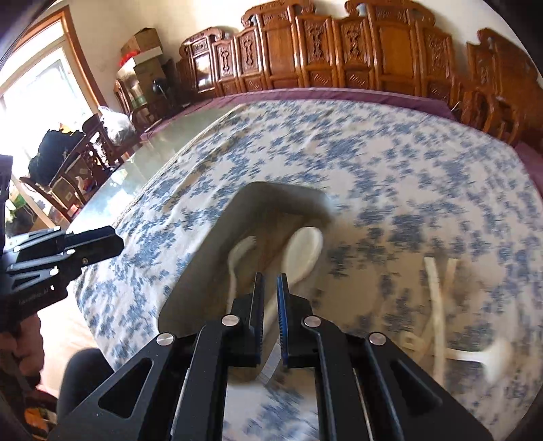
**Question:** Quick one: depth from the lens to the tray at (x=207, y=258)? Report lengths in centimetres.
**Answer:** 22.5 centimetres

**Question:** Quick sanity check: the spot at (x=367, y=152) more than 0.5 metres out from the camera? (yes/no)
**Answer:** No

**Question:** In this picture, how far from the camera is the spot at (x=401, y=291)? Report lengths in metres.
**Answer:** 0.182 metres

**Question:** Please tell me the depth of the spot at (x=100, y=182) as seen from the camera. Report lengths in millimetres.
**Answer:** 916 millimetres

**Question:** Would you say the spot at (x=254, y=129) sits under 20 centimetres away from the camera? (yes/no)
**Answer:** No

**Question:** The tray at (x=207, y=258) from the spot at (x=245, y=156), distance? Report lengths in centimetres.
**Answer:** 25.7 centimetres

